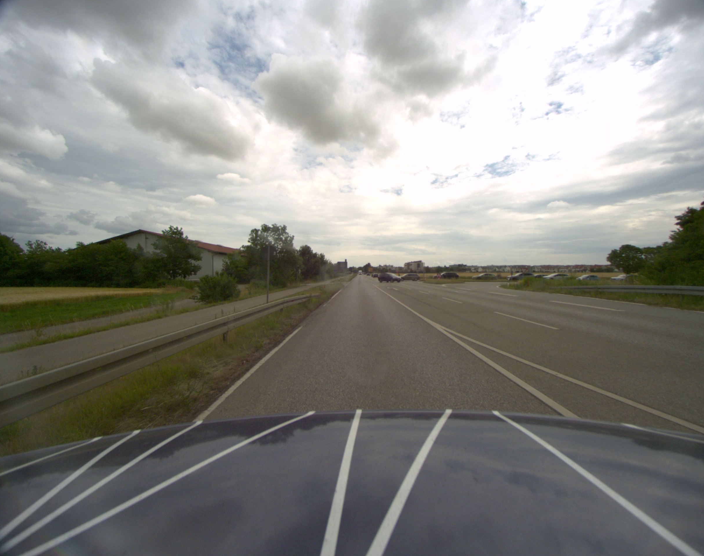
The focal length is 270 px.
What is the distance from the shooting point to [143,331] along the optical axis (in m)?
9.35

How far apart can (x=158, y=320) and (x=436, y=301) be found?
523 inches

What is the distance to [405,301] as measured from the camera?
50.1ft

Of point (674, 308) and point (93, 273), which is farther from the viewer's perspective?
point (93, 273)

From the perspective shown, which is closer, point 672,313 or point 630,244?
point 672,313

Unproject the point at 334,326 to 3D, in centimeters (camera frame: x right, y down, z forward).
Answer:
(-57, 157, 870)

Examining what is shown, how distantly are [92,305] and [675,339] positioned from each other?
96.3ft

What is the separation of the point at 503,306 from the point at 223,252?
5314cm

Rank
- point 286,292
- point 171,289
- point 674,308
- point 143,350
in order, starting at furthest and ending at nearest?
point 171,289 > point 286,292 > point 674,308 > point 143,350

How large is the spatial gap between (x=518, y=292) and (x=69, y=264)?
53.7 meters

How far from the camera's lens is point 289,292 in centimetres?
2643

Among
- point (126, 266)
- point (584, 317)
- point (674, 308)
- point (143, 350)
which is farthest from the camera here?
point (126, 266)

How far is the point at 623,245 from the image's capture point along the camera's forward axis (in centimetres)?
5846

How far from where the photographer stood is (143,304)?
69.5ft

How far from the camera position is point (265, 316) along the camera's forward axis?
24.7 feet

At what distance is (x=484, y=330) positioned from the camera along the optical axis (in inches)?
289

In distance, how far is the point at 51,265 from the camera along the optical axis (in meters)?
36.0

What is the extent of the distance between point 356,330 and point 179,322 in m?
7.81

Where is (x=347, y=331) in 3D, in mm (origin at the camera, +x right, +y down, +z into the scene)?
(-126, 1569, 7854)

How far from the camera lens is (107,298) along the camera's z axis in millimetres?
22796

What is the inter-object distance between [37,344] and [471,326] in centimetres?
1296

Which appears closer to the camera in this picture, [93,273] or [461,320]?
[461,320]

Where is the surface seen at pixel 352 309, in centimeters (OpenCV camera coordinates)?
(4, 147, 1252)
